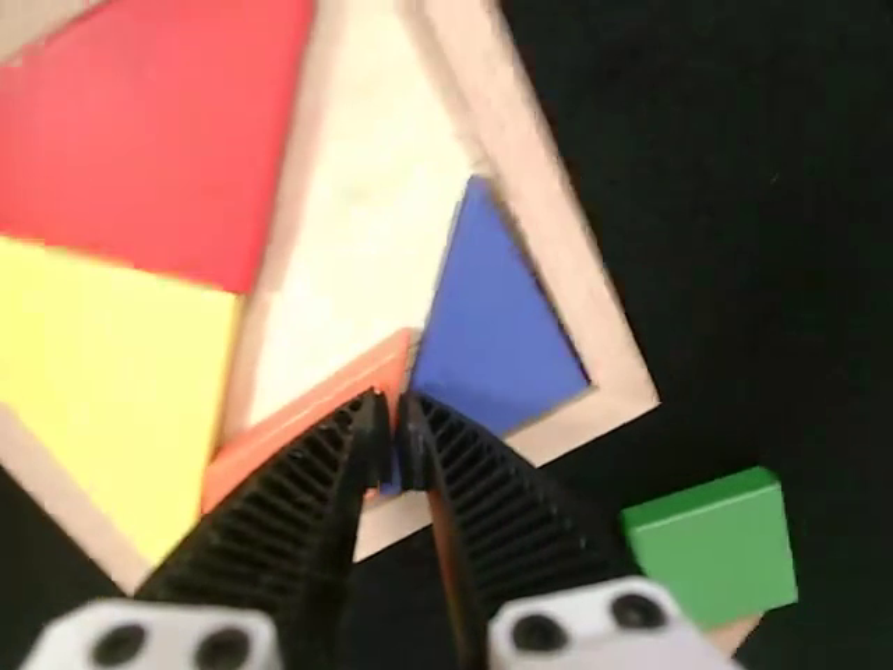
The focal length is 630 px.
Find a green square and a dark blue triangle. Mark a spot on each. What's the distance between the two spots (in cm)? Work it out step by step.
Green square: at (712, 546), depth ≈ 14.6 cm
Dark blue triangle: at (489, 328), depth ≈ 12.9 cm
Difference in the image plane ≈ 7.3 cm
Depth difference = 14.6 - 12.9 = 1.7 cm
Total distance = √(difference in the image plane² + depth difference²) = √(7.3² + 1.7²) = 7.5 cm
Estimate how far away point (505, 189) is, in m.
0.12
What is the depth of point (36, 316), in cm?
11.9
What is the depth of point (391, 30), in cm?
11.1
